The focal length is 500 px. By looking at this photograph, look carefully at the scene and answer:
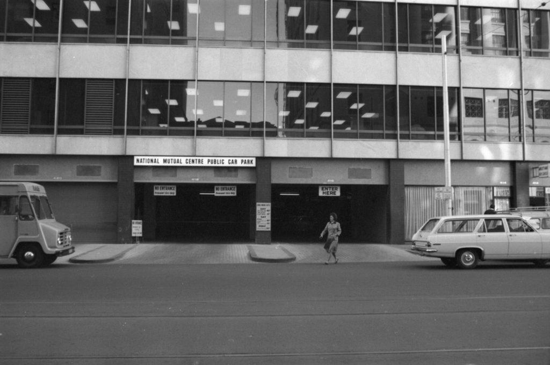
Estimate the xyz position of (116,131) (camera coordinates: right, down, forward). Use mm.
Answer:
(-7279, -2360, 23094)

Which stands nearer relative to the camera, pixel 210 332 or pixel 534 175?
pixel 210 332

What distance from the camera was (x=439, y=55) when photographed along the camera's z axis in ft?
79.5

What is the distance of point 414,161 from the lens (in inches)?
954

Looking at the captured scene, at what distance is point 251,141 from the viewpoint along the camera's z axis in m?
23.4

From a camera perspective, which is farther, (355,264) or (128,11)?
(128,11)

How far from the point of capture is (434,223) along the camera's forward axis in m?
15.8

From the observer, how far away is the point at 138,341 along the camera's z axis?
655cm

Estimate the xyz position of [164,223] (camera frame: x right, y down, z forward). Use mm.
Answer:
(-6575, 2404, 29750)

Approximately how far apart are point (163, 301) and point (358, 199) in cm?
2056

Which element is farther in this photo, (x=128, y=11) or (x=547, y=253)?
(x=128, y=11)

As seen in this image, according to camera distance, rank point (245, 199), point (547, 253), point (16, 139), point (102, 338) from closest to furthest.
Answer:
point (102, 338), point (547, 253), point (16, 139), point (245, 199)

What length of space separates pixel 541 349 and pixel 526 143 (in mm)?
20796

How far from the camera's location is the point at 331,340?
21.6ft

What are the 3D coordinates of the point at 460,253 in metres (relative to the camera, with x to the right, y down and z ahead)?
(5.54, 2.12, 14.98)

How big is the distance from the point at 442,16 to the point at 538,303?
62.1 feet

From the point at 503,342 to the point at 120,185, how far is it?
19.4m

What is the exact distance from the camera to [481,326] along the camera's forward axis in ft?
24.1

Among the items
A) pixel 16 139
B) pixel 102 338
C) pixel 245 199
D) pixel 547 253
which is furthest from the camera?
pixel 245 199

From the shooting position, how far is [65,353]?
237 inches

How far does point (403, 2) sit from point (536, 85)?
7.79 metres

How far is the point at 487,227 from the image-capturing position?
1506cm

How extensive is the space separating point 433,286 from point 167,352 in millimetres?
7117
